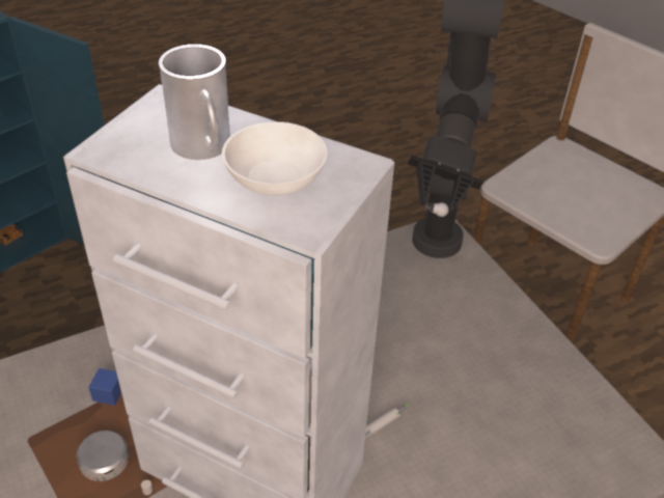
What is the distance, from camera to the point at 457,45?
1.342 metres

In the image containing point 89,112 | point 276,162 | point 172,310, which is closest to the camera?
point 276,162

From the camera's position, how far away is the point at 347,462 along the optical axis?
49.94 inches

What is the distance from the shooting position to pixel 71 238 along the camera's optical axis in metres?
2.769

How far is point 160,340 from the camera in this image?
1056 millimetres

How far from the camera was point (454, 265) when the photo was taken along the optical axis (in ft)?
5.807

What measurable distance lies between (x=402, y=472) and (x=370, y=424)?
10.2cm

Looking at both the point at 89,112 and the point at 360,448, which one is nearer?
the point at 360,448

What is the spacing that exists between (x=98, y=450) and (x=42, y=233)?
5.279 feet

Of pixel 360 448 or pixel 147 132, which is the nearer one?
pixel 147 132

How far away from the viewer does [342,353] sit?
102.0cm

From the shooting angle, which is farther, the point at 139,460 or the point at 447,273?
the point at 447,273

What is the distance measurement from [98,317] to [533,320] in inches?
57.36

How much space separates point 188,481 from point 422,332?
574 mm

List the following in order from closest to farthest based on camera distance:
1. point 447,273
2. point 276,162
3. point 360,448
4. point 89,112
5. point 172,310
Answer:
point 276,162 < point 172,310 < point 360,448 < point 447,273 < point 89,112

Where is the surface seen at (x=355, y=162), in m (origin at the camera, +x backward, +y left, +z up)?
(-0.933, -0.028, 0.103)

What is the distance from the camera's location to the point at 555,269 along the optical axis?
108.11 inches

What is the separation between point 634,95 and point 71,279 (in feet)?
6.122

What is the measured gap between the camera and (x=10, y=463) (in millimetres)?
1372

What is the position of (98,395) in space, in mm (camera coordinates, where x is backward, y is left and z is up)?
(-1454, 433, -271)

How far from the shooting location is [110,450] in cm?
135.6

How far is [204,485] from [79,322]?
1373mm

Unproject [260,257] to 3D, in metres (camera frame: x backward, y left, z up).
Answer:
(-0.844, 0.076, -0.009)
